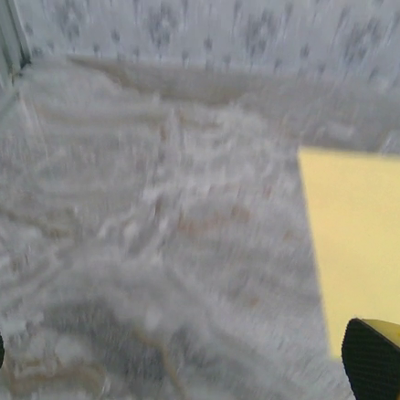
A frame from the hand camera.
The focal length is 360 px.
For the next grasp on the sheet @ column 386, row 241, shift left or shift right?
With respect to the fingers, the sheet @ column 386, row 241 is located on the right.
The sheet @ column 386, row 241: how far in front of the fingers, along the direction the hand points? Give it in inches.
The axial distance from the jaws to the sheet @ column 386, row 241 is 6.4 in.
